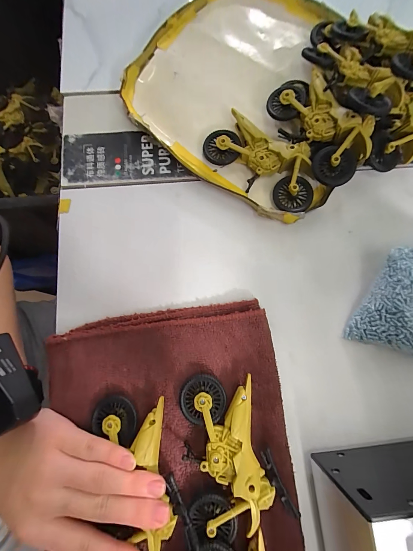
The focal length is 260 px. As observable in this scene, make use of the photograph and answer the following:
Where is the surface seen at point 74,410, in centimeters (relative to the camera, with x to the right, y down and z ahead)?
(-10.9, 11.1, 21.1)

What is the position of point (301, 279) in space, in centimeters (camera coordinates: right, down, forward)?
(9.2, 0.3, 24.8)

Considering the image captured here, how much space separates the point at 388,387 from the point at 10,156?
0.638 m

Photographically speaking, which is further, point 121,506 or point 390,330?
point 390,330

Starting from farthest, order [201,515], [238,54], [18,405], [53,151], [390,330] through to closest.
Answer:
[53,151] > [238,54] > [390,330] > [201,515] > [18,405]

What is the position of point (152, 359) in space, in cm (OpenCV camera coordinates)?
(-4.7, 7.3, 22.4)

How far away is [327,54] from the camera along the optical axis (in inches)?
10.22

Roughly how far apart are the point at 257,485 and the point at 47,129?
61.5cm

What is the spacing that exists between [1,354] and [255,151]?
277 mm

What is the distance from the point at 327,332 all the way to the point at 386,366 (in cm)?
6.1

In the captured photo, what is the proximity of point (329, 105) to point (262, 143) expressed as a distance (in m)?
0.070

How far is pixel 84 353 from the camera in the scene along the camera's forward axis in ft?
0.719

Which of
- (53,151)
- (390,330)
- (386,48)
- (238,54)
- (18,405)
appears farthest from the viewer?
(53,151)

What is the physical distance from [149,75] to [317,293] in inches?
11.45

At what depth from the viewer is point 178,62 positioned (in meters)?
0.285

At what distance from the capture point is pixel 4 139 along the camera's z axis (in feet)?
1.552

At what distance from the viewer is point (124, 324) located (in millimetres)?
229

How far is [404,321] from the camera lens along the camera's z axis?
0.682 ft

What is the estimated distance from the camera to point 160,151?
273 mm

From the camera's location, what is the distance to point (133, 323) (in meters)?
0.229

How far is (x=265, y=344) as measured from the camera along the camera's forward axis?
227 millimetres

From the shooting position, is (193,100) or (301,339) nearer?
(301,339)

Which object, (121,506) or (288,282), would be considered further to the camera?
(288,282)
